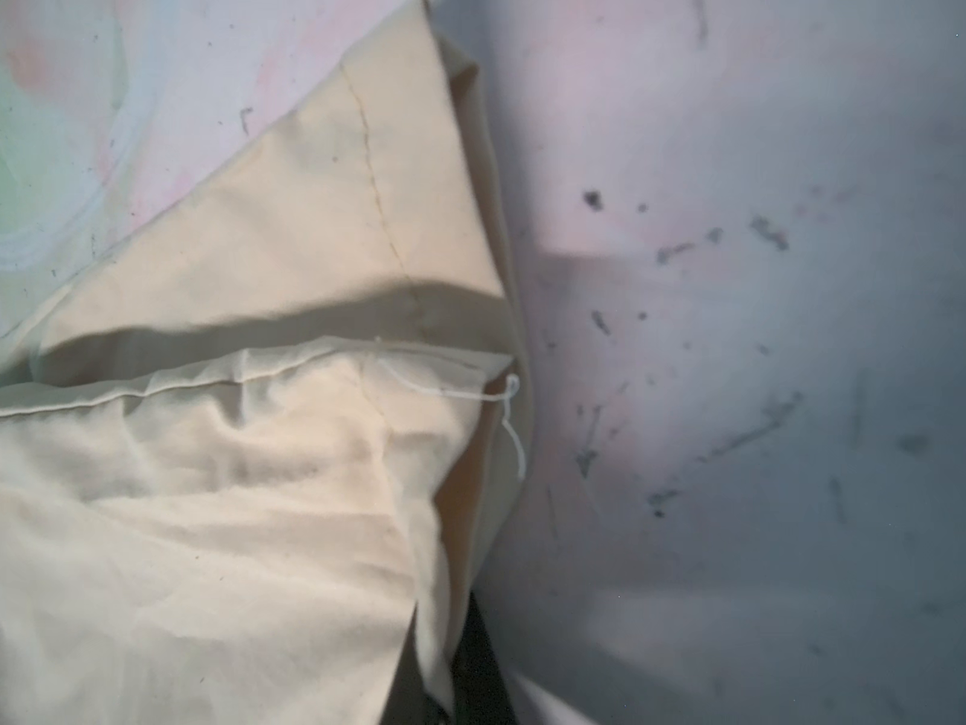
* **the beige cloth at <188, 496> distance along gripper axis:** 2.6cm
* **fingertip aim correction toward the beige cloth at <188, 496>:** left 6.9cm / up 0.9cm
